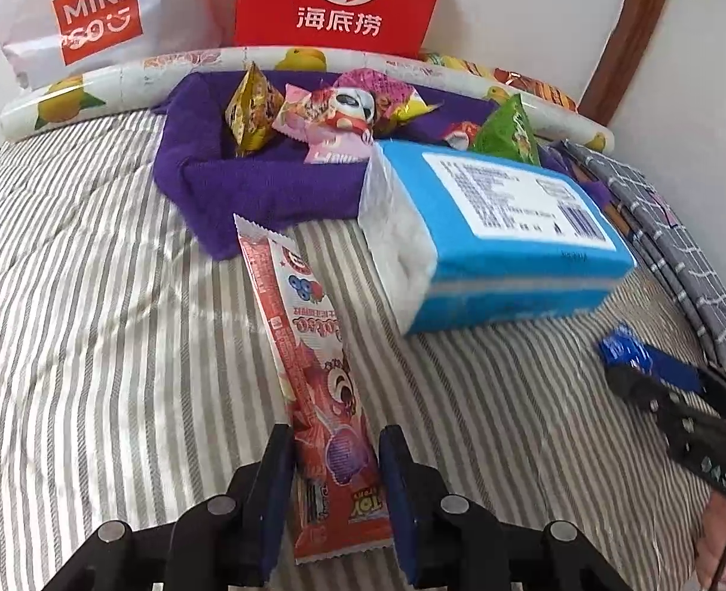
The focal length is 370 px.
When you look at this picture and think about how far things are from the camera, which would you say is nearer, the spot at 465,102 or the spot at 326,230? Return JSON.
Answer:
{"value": "spot at 326,230"}
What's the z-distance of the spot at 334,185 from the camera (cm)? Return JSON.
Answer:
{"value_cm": 19.7}
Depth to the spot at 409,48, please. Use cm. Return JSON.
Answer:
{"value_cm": 38.2}
